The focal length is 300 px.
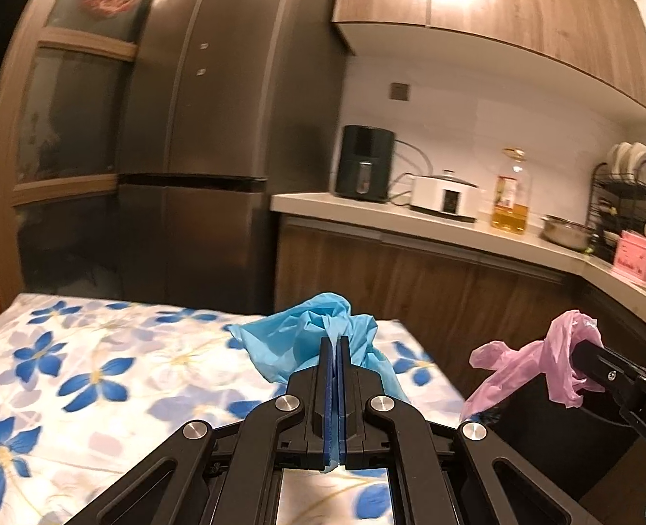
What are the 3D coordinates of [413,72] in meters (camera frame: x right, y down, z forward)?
(0.418, -0.908, 1.138)

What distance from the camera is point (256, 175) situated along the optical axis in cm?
77.7

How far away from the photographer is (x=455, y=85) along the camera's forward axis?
3.587 ft

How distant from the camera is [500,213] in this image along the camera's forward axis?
0.990 meters

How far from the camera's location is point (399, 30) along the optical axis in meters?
0.854

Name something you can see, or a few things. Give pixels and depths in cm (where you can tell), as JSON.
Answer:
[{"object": "crumpled blue plastic bag", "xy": [306, 337], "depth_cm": 13.8}, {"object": "flowered tablecloth", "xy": [72, 376]}]

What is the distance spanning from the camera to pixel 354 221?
0.826 metres

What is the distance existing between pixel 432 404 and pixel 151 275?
3.453 feet

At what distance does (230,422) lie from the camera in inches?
9.20

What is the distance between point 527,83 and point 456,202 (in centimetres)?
80.9

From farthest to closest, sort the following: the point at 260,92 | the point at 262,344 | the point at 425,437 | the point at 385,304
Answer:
1. the point at 385,304
2. the point at 260,92
3. the point at 262,344
4. the point at 425,437

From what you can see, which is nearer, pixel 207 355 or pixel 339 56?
pixel 207 355

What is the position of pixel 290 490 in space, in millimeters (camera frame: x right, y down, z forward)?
(-27, 172, 172)

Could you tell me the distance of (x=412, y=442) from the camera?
6.1 cm

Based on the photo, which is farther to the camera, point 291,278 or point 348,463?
point 291,278

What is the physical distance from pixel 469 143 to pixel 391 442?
138.2cm

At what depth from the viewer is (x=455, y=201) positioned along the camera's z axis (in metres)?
0.939

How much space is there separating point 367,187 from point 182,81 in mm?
772
